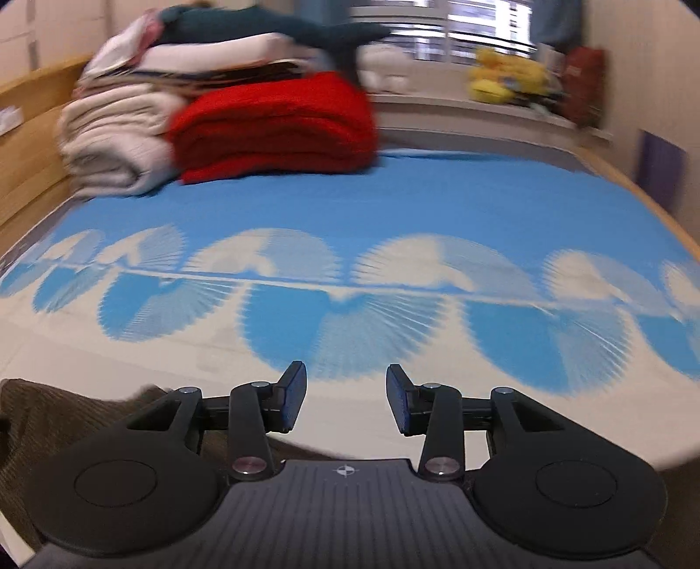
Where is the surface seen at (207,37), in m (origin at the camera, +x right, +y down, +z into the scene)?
(-0.446, -0.812, 0.720)

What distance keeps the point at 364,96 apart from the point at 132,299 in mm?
796

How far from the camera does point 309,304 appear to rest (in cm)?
44.3

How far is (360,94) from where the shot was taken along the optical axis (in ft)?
2.666

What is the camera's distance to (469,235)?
55.2 cm

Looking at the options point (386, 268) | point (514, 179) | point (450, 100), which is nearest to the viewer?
point (386, 268)

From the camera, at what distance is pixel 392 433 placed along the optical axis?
296 millimetres

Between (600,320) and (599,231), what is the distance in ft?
1.016

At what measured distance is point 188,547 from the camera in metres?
0.034

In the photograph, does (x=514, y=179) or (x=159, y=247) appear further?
(x=514, y=179)

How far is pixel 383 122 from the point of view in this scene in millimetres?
1133

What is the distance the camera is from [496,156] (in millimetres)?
874

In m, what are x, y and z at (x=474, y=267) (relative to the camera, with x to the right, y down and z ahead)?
(0.196, -0.043, 0.481)

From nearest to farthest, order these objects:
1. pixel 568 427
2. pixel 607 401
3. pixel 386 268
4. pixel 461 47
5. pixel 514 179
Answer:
pixel 568 427
pixel 607 401
pixel 386 268
pixel 514 179
pixel 461 47

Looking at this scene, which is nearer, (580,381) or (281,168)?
(580,381)

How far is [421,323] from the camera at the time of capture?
40.4 centimetres

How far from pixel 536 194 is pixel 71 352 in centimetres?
101.3

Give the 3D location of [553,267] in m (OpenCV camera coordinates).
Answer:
(0.344, -0.046, 0.473)

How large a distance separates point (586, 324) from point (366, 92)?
0.859 m

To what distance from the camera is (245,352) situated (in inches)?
15.09

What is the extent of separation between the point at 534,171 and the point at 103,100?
1.395 metres

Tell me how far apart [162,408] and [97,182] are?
4.019 feet
